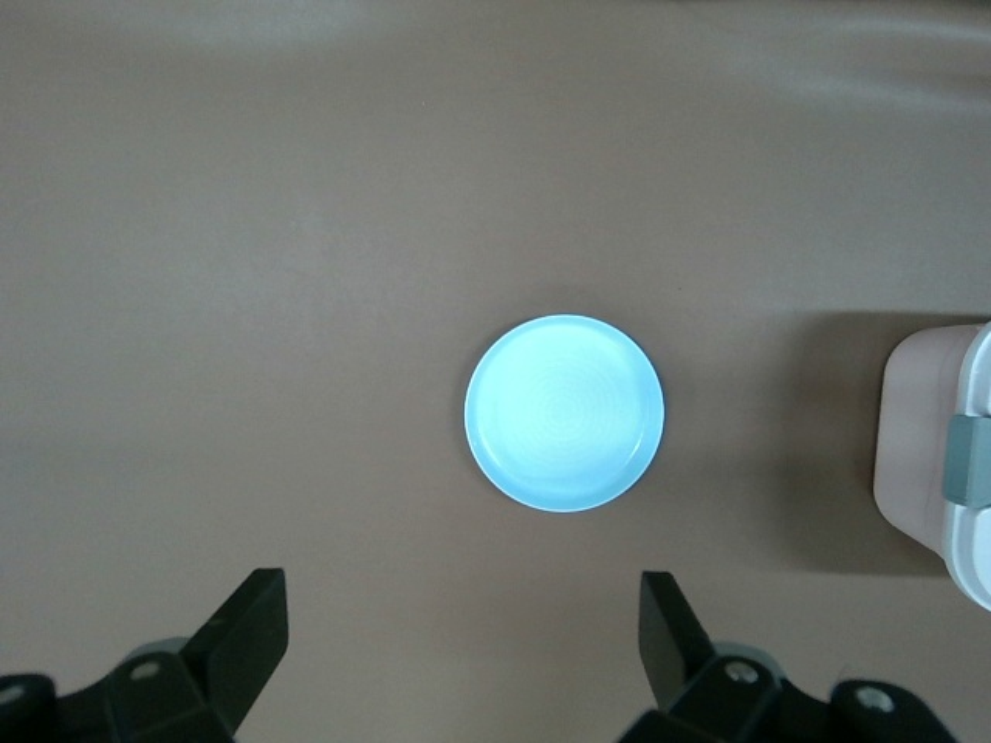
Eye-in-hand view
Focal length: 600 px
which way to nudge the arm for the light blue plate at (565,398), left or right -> Right.
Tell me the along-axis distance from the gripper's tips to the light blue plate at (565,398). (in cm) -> 41.2 centimetres.
